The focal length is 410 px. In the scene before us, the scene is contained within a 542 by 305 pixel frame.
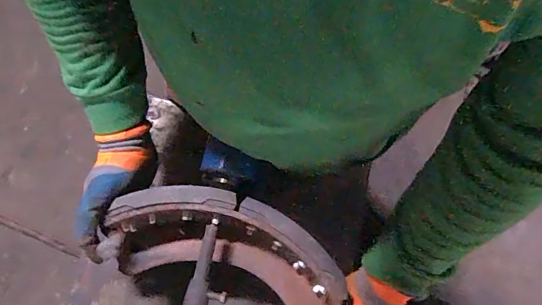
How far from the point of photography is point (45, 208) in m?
1.24

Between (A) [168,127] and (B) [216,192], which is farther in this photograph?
(A) [168,127]

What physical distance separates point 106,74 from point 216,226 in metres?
0.20

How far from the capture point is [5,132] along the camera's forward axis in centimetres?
131.0

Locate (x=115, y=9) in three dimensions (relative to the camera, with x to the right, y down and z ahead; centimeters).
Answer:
(-15.6, -14.2, 40.8)

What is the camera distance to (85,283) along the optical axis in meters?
0.59

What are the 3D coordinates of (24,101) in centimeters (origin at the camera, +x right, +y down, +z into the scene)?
(-83.6, -17.1, 135.2)

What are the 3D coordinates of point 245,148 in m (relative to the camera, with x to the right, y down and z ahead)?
(-0.027, -0.003, 0.422)

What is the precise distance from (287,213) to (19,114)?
1.25 m

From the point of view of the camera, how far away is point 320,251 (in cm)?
44.0

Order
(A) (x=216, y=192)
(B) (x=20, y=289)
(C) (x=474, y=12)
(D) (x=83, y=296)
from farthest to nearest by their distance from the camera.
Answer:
(B) (x=20, y=289) → (D) (x=83, y=296) → (A) (x=216, y=192) → (C) (x=474, y=12)

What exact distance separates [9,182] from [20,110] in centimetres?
25.1

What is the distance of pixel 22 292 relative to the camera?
3.818 feet

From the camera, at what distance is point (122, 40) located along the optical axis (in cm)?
42.5

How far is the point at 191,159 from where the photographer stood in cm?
67.5

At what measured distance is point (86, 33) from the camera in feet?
1.30

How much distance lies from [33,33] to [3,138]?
369 mm

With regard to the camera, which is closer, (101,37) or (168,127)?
(101,37)

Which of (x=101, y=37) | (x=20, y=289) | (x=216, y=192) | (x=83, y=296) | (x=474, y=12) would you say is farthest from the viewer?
(x=20, y=289)

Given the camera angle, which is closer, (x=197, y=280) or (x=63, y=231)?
(x=197, y=280)

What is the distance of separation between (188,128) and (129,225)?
9.92 inches

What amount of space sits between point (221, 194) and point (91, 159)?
987 mm

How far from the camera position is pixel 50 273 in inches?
46.64
